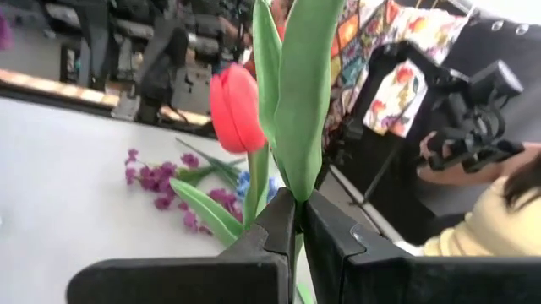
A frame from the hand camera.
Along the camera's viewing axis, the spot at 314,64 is 8.6 cm out.
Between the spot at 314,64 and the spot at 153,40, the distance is 27.1 cm.
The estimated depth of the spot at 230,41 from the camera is 30.7 cm.
